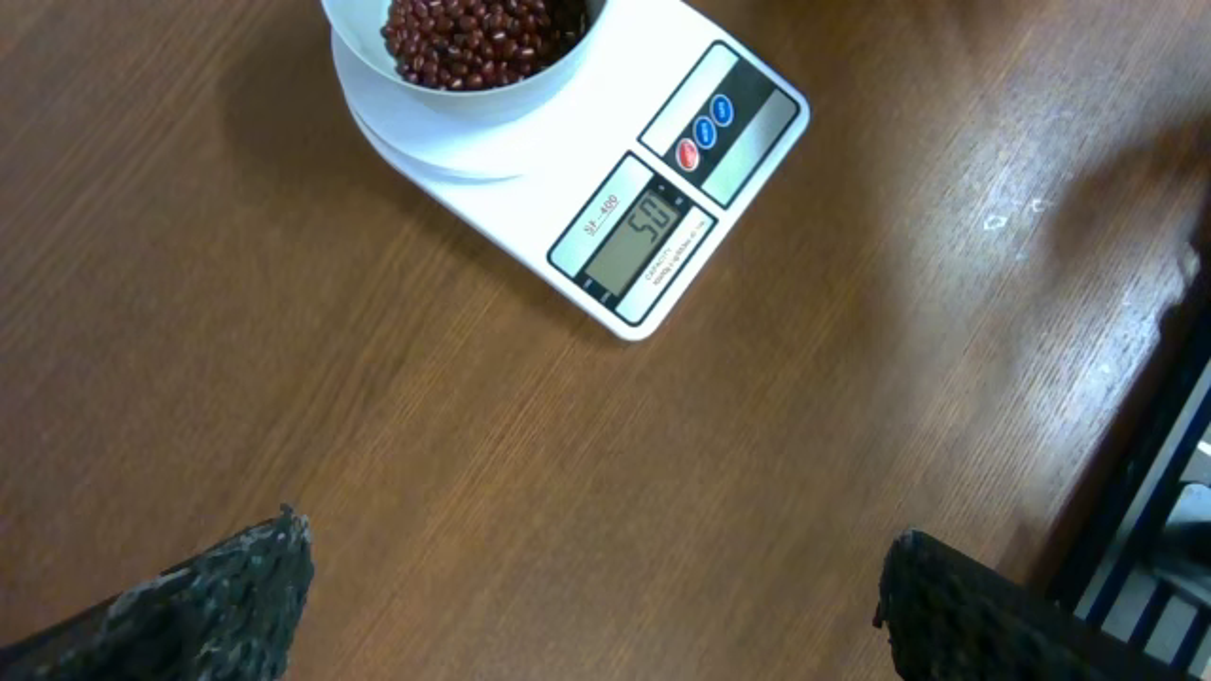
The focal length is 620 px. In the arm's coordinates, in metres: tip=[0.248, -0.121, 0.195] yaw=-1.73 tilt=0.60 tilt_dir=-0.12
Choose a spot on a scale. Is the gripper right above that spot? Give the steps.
Scale: at (608, 186)
Going straight down, the gripper lands at: (615, 472)
Offset right in the image ≈ -0.004 m
Offset up in the image ≈ 0.136 m
Image right, in the arm's axes = (cos(yaw), sin(yaw)) = (cos(-1.73), sin(-1.73)) = (-0.159, -0.987)
Image up, in the arm's axes = (-sin(yaw), cos(yaw)) = (0.987, -0.159)
Move = offset right × image right + offset up × image up = -0.004 × (-0.159, -0.987) + 0.136 × (0.987, -0.159) = (0.135, -0.018) m
Target = tip + move = (0.248, -0.121) + (0.135, -0.018) = (0.383, -0.139) m
Length of the move = √(0.135² + (-0.018)²) = 0.136 m
Lined up (within 0.02 m)? 0.136 ≥ 0.02, so no
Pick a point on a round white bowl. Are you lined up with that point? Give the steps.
Round white bowl: at (498, 104)
Going straight down, the gripper lands at: (615, 472)
Offset right in the image ≈ -0.048 m
Offset up in the image ≈ 0.151 m
Image right, in the arm's axes = (cos(yaw), sin(yaw)) = (cos(-1.73), sin(-1.73)) = (-0.159, -0.987)
Image up, in the arm's axes = (-sin(yaw), cos(yaw)) = (0.987, -0.159)
Move = offset right × image right + offset up × image up = -0.048 × (-0.159, -0.987) + 0.151 × (0.987, -0.159) = (0.157, 0.023) m
Target = tip + move = (0.248, -0.121) + (0.157, 0.023) = (0.405, -0.098) m
Length of the move = √(0.157² + 0.023²) = 0.159 m
Lined up (within 0.02 m)? 0.159 ≥ 0.02, so no
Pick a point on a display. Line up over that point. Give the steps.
Display: at (640, 233)
Going straight down, the gripper lands at: (615, 472)
Offset right in the image ≈ 0.012 m
Offset up in the image ≈ 0.114 m
Image right, in the arm's axes = (cos(yaw), sin(yaw)) = (cos(-1.73), sin(-1.73)) = (-0.159, -0.987)
Image up, in the arm's axes = (-sin(yaw), cos(yaw)) = (0.987, -0.159)
Move = offset right × image right + offset up × image up = 0.012 × (-0.159, -0.987) + 0.114 × (0.987, -0.159) = (0.111, -0.030) m
Target = tip + move = (0.248, -0.121) + (0.111, -0.030) = (0.359, -0.151) m
Length of the move = √(0.111² + (-0.030)²) = 0.115 m
Lined up already (within 0.02 m)? 0.115 ≥ 0.02, so no
